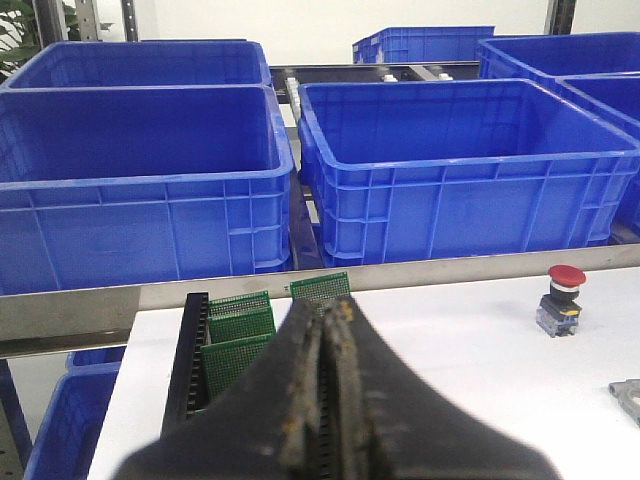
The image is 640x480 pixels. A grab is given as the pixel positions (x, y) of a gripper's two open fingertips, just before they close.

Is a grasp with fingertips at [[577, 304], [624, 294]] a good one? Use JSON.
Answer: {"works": false, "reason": "finger_hits_object"}

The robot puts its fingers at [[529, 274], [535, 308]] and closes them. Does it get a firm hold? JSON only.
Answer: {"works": false, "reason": "slips"}

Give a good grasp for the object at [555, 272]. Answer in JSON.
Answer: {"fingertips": [[535, 288], [592, 302]]}

